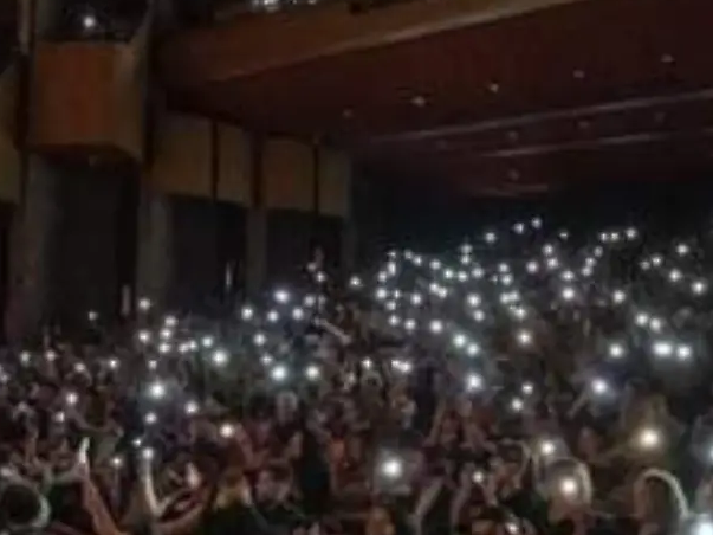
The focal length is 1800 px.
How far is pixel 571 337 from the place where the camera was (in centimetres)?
1347

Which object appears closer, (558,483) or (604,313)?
(558,483)

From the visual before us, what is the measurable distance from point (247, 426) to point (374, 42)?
450 inches

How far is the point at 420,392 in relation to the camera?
36.7 ft

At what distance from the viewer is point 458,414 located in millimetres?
9148

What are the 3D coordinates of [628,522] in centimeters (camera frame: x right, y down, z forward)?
(83, 77, 555)

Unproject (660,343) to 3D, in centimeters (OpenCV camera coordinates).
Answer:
(200, 50, 1198)

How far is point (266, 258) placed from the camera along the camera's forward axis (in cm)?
2606

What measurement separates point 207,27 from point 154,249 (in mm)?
3080

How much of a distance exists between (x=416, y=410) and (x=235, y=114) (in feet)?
47.8

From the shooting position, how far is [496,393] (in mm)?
10840

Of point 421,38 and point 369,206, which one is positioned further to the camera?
point 369,206

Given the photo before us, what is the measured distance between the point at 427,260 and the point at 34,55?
6.61 meters

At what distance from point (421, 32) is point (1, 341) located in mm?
7183

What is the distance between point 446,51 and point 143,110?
493cm

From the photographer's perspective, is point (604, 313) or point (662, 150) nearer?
point (604, 313)

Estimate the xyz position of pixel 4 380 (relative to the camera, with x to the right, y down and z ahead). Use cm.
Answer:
(-324, 104, 1642)

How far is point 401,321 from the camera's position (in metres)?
18.1

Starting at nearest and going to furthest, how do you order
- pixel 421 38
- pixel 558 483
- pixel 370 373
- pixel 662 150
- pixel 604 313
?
pixel 558 483
pixel 370 373
pixel 604 313
pixel 421 38
pixel 662 150

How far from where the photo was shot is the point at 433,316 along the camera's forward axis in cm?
1815

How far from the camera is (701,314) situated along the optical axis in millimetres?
14413

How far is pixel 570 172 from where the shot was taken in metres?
27.1

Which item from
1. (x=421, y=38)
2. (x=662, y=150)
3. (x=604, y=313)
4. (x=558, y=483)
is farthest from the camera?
(x=662, y=150)
